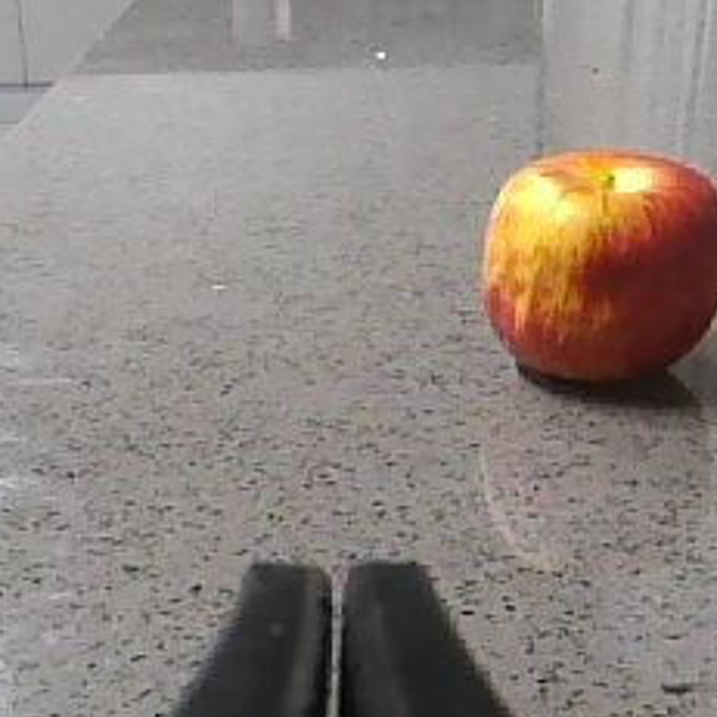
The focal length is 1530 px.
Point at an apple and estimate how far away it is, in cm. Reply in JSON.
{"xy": [606, 240], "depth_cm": 42.8}
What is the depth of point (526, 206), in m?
0.445
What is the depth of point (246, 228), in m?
0.613
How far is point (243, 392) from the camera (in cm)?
46.4
